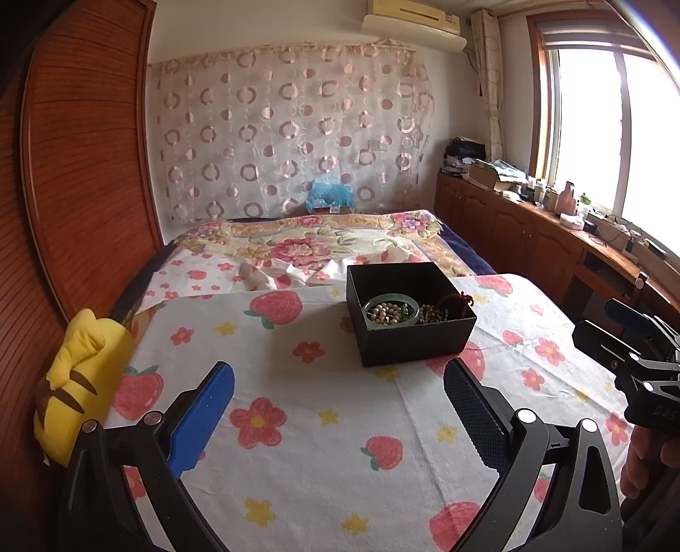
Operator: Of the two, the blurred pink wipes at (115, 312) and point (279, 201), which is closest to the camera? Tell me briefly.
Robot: I can't tell, because I don't see any blurred pink wipes.
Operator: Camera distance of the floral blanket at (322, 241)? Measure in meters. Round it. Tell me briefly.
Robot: The camera is 1.23 m from the floral blanket at (322, 241).
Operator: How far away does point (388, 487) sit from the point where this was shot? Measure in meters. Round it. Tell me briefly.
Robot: Around 0.16 m.
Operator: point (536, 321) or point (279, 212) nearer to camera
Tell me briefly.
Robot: Point (536, 321) is closer.
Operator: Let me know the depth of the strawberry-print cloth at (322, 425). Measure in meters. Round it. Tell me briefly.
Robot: About 0.22 m from the camera.
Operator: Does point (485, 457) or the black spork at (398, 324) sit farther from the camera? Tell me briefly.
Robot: This image doesn't seem to have a black spork in it.
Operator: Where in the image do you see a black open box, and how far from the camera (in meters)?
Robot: (418, 342), 0.26 m
